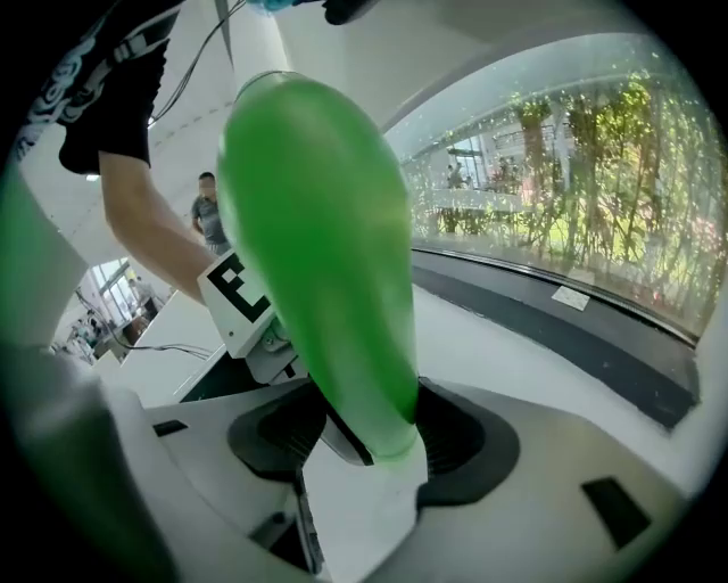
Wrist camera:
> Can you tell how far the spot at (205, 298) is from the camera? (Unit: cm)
9.5 cm
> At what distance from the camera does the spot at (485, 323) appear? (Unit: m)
0.209 m
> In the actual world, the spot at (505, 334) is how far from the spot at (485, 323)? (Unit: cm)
3.3 cm
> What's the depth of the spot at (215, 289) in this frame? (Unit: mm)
99 mm
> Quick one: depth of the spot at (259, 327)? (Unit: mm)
104 mm
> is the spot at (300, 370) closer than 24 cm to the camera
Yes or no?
Yes
